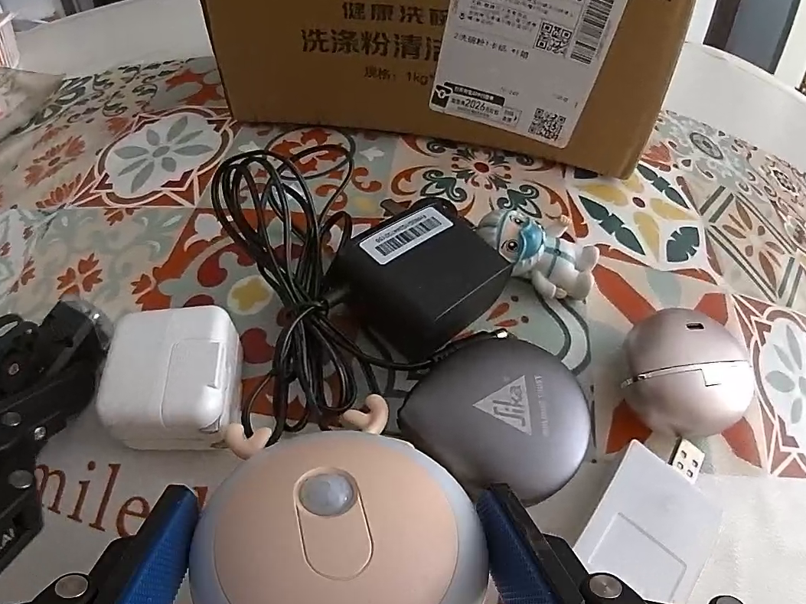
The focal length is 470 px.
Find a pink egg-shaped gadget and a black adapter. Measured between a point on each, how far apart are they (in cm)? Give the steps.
Pink egg-shaped gadget: at (686, 373), depth ≈ 13.0 cm
Black adapter: at (422, 282), depth ≈ 14.8 cm
Difference across the image ≈ 9.7 cm
Depth difference = 14.8 − 13.0 = 1.8 cm
Straight-line distance = √(difference across the image² + depth difference²) = √(9.7² + 1.8²) = 9.9 cm
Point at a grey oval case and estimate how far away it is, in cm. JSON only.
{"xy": [499, 423], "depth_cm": 12.8}
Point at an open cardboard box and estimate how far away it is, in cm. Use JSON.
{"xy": [438, 2], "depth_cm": 15.3}
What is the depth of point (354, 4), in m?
0.163
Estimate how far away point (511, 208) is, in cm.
20.6
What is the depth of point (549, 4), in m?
0.138
